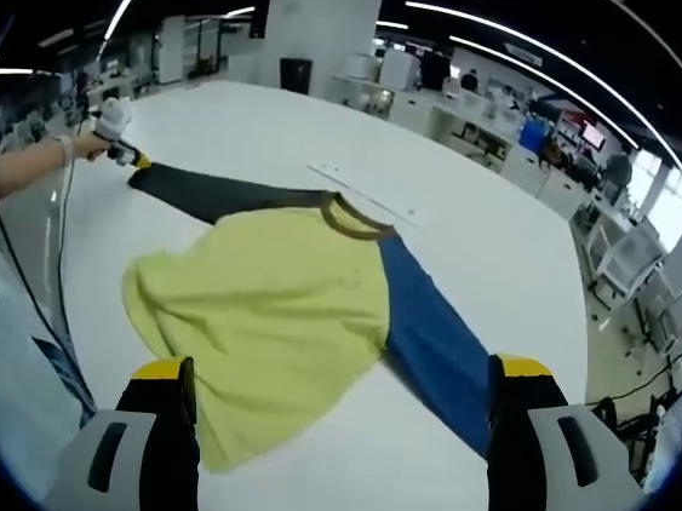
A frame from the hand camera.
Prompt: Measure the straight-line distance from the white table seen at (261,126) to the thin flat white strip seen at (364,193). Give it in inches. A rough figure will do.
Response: My estimate is 19 in.

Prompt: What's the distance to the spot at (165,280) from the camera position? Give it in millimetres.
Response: 263 mm.

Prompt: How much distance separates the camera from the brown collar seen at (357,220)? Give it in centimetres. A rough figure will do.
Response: 44 cm from the camera.

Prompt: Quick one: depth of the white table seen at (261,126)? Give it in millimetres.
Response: Approximately 731 mm.

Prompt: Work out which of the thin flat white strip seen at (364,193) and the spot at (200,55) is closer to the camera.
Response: Should be the thin flat white strip seen at (364,193).

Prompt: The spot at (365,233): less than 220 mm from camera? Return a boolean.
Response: False

